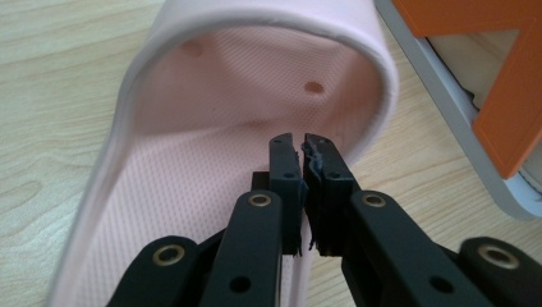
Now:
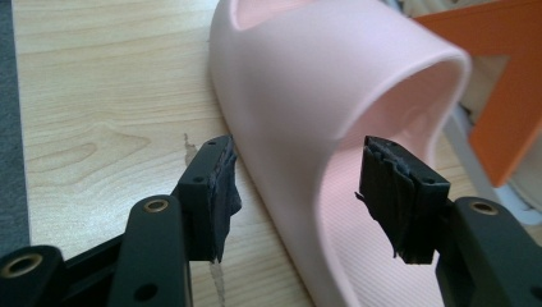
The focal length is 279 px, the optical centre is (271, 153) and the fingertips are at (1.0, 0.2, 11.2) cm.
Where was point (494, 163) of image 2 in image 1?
[503, 151]
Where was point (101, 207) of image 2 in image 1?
[52, 258]
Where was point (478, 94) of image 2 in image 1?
[482, 74]
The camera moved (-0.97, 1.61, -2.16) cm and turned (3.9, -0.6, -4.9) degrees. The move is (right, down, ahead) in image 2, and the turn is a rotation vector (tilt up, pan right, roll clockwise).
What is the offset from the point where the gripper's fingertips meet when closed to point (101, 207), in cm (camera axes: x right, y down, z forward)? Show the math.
Same point in image 1: (52, 258)
Lens distortion: small
Corrected for the turn = (52, 258) rotated by (-3.9, 0.6, 4.9) degrees = (42, 260)
Shift in x = 42 − 101 = -59 px
Pixels from centre = 42 − 271 = -229 px
Depth = (focal length × move right − pixels from centre × move ahead) / shift = (279 × (-0.97) − (-229) × (-2.16)) / (-59) = (-270.63 − 494.64) / (-59) = -765.27 / (-59) = 13.0 cm
Right of the camera = (x − centre x) × depth / focal length = (101 − 271) × 13.0 / 279 = -7.9 cm
Down from the camera = (y − centre y) × depth / focal length = (207 − 153) × 13.0 / 279 = 2.5 cm
Offset = (right, down, depth) − fingertips = (-7.9, 2.5, 13.0) − (1.0, 0.2, 11.2) = (-8.9, 2.3, 1.8) cm
Between the fingers? no
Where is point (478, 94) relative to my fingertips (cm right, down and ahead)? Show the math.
Same point in image 1: (482, 74)
Lens distortion: small
Corrected for the turn = (482, 74) rotated by (-3.9, 0.6, 4.9) degrees = (489, 112)
Shift in y = 112 − 94 = 18 px
Pixels from centre = 112 − 153 = -41 px
Depth = (focal length × move down − pixels from centre × move ahead) / shift = (279 × 1.61 − (-41) × (-2.16)) / 18 = (449.19 − 88.56) / 18 = 360.63 / 18 = 20.0 cm
Right of the camera ≈ 15.1 cm
Down from the camera ≈ -4.3 cm
Offset = (right, down, depth) − fingertips = (15.1, -4.3, 20.0) − (1.0, 0.2, 11.2) = (14.1, -4.5, 8.8) cm
Between the fingers? no
